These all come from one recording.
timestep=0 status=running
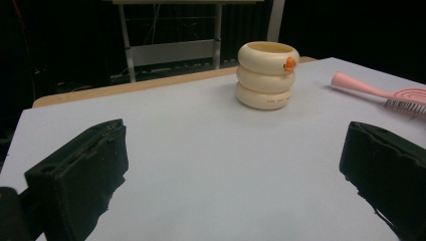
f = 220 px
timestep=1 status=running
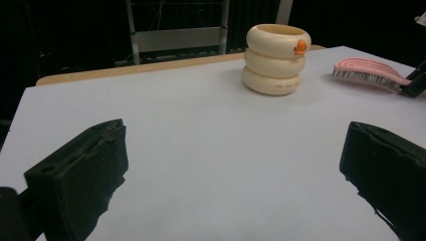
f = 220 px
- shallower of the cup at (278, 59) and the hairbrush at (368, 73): the cup
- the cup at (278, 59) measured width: 99mm
